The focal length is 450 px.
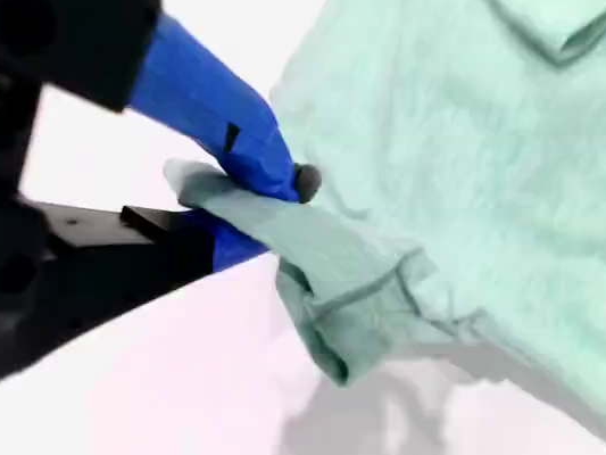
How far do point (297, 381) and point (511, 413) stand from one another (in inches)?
2.61

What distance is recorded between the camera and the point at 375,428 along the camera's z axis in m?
0.124

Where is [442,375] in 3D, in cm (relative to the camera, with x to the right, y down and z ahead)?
(3.6, 3.9, 11.4)

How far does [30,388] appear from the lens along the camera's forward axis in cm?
26.7

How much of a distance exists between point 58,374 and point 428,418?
0.218 metres

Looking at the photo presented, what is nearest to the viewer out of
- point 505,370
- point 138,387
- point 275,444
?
point 505,370

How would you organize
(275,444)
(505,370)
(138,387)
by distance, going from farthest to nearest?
(138,387), (275,444), (505,370)

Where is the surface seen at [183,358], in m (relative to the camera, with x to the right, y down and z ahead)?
(-0.049, 0.054, 0.183)

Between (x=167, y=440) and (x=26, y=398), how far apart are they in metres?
0.139

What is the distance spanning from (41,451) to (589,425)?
0.276m

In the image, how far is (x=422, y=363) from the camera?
117mm

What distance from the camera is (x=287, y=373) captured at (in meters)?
0.147

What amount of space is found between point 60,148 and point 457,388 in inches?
10.61

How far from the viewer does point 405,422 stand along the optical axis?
119 mm

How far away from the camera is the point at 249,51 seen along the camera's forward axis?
0.178 meters

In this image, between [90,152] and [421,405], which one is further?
[90,152]

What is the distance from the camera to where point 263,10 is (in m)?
0.175

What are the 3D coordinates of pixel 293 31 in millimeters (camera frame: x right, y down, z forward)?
(-3, -70, 164)

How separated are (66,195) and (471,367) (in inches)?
9.76

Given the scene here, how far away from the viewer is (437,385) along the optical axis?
11.4 centimetres

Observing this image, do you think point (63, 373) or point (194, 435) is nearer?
point (194, 435)

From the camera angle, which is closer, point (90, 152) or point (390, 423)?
point (390, 423)

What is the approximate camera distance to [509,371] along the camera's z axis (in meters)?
0.104
